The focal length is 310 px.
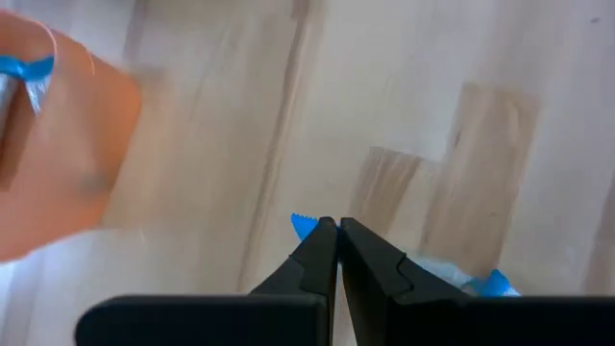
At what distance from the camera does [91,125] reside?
6.87 inches

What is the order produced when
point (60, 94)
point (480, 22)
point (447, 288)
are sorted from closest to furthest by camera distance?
point (447, 288) → point (60, 94) → point (480, 22)

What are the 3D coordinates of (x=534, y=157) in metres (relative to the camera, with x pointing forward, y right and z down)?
(0.172, 0.125, -0.011)

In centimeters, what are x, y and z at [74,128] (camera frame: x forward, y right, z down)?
(16.4, -12.5, -2.5)

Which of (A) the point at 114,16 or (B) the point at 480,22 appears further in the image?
(A) the point at 114,16

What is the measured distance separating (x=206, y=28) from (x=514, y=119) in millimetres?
196

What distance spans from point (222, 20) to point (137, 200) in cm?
13.1

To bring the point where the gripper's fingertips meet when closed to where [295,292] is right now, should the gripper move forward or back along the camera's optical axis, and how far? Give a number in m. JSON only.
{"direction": "back", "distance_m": 0.051}

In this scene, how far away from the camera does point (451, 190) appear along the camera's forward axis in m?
0.178

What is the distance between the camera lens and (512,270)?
0.173 metres

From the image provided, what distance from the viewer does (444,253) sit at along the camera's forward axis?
17.9 centimetres

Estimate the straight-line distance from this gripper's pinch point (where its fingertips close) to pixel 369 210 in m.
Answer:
0.080

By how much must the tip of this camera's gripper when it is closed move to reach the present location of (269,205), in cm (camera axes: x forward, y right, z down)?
(8.5, -3.5, -0.1)

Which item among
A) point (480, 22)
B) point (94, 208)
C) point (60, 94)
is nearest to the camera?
point (60, 94)

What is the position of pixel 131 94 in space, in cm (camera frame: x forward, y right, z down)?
(20.1, -11.7, -5.3)

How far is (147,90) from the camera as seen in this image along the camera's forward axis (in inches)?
8.15

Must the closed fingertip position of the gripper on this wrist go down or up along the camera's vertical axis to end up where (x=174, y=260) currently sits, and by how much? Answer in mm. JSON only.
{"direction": "down", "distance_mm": 37}

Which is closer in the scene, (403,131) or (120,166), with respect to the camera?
(403,131)

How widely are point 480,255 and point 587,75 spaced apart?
11.4cm

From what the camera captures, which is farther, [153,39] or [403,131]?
[153,39]

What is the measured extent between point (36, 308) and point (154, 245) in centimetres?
10.3

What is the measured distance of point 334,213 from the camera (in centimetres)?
18.8

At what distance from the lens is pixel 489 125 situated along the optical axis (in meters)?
0.176

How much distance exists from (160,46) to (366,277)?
0.676 feet

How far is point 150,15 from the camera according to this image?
20.7 cm

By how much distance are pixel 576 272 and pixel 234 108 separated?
21.8 centimetres

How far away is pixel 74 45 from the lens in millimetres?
155
